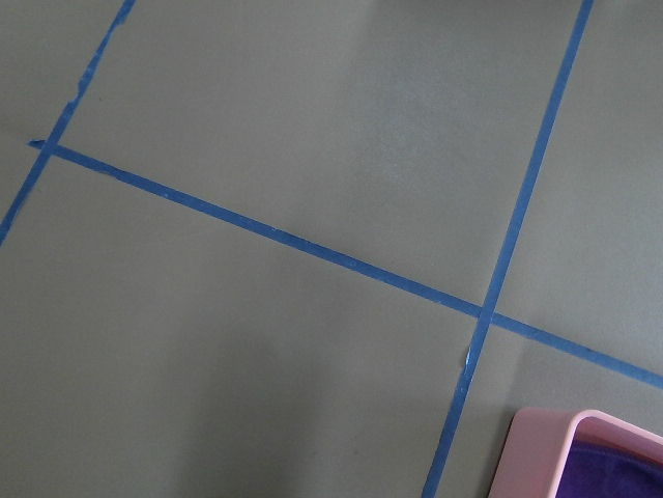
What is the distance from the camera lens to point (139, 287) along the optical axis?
0.393 m

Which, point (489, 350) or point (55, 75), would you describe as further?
point (55, 75)

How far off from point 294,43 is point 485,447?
383mm

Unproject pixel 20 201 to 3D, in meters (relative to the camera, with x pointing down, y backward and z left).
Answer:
(-0.038, -0.403, 0.263)

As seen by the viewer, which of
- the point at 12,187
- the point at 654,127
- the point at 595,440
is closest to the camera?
the point at 595,440

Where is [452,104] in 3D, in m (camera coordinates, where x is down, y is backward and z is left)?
(-0.129, -0.430, -0.108)

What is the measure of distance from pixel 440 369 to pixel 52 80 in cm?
42.0

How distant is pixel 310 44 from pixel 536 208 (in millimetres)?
250

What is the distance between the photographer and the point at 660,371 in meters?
0.392

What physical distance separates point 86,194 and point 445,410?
1.140 feet

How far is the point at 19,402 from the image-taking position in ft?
1.228

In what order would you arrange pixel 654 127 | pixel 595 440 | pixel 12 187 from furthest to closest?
pixel 654 127, pixel 12 187, pixel 595 440

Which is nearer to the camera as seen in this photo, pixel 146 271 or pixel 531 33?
pixel 146 271

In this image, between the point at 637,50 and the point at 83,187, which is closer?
the point at 83,187

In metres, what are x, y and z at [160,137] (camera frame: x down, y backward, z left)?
(-0.096, -0.417, 0.150)

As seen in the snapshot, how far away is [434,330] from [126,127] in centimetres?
31.7

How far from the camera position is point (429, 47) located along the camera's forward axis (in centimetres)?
44.0

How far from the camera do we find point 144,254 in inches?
15.65

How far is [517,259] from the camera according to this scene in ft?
1.331

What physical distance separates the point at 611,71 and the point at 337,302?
0.333 m

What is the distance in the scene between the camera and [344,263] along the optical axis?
0.401 meters

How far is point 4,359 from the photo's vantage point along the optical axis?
0.380m

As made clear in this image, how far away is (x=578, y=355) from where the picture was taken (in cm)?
39.3
